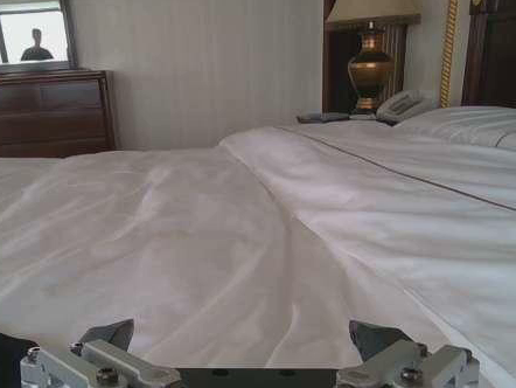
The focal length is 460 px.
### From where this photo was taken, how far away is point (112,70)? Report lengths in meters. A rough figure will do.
3.3

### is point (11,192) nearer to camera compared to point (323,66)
yes

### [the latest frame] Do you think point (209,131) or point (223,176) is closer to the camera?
point (223,176)

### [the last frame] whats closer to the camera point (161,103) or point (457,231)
point (457,231)

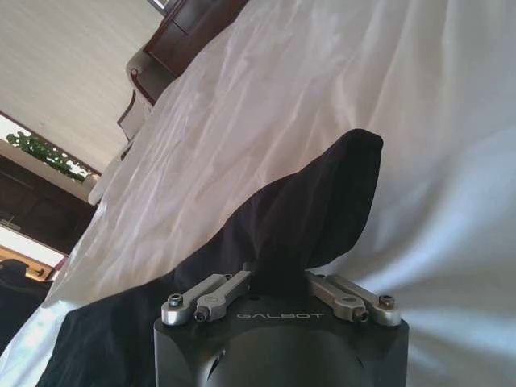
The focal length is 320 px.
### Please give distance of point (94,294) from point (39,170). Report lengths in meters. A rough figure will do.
5.2

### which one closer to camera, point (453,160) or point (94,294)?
point (453,160)

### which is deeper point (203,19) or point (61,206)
point (61,206)

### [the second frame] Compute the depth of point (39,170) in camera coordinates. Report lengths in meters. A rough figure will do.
4.8

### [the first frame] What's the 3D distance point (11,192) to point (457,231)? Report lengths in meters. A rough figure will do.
0.9

